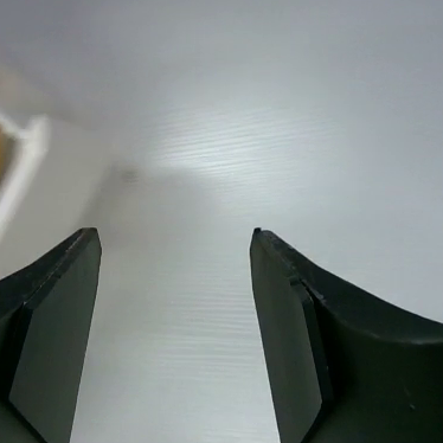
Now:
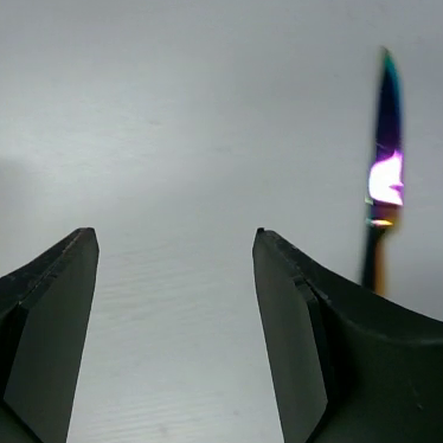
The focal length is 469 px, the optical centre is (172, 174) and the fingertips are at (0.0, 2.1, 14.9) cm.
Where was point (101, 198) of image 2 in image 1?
[261, 214]
